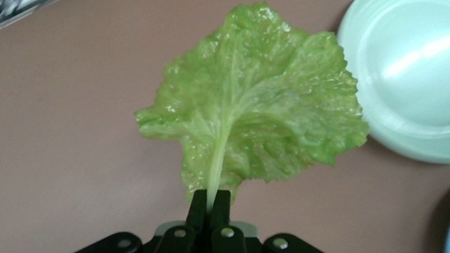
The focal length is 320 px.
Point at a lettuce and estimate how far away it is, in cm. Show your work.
Position in the image: (258, 104)
Endpoints: (182, 172), (337, 43)
Size in pixels = √((337 − 182)² + (172 − 43)²) = 202 px
Physical size ≈ 10.9 cm
Depth = focal length × physical size / size in pixels = 320 × 10.9 / 202 = 17.3 cm
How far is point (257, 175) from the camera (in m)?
0.167
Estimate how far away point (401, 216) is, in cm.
31.5
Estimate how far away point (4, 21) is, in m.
0.392
